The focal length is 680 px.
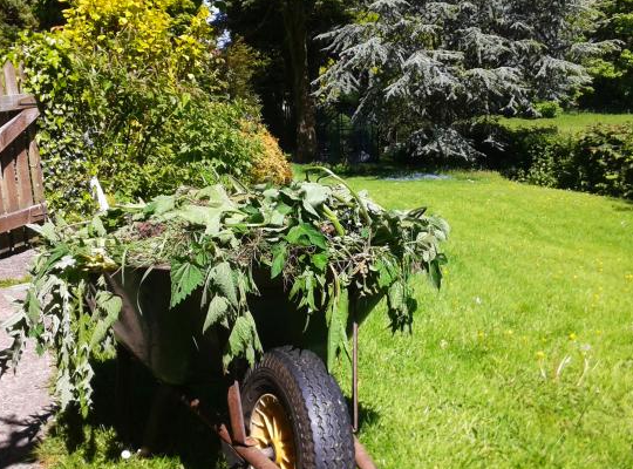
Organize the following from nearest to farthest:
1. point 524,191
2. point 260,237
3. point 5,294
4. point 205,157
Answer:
point 260,237 < point 5,294 < point 205,157 < point 524,191

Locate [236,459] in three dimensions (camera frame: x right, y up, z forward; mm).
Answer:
(-295, -826, 2455)

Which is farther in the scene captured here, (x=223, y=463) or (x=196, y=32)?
(x=196, y=32)

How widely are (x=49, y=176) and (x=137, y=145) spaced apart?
1.15 meters

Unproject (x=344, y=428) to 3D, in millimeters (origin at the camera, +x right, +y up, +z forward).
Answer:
(87, -616, 2130)

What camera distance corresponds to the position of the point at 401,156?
61.9ft

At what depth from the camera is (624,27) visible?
41.7 m

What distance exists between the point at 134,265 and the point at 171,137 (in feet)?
13.5

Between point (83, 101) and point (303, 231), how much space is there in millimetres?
4708

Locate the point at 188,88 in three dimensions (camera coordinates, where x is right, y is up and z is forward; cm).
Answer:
(-128, 145, 677)

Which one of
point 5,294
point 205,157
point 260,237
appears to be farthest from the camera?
point 205,157

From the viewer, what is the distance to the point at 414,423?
10.8ft

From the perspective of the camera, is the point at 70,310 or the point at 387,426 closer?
the point at 70,310

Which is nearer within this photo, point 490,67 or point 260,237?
point 260,237

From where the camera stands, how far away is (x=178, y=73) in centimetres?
684

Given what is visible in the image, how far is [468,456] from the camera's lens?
3.03m

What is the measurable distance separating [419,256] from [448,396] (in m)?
1.43

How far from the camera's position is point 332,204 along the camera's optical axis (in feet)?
8.36

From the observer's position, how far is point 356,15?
18.3m

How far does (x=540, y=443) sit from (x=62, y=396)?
84.0 inches

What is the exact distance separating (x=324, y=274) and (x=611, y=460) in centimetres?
179

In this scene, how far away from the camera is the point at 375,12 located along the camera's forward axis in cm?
1703

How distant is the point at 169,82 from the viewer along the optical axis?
6258mm
